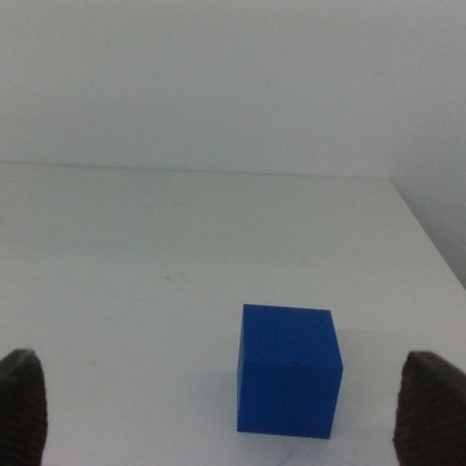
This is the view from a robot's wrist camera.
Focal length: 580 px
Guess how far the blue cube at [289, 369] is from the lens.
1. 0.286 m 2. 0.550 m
1
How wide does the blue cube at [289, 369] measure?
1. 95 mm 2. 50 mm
2
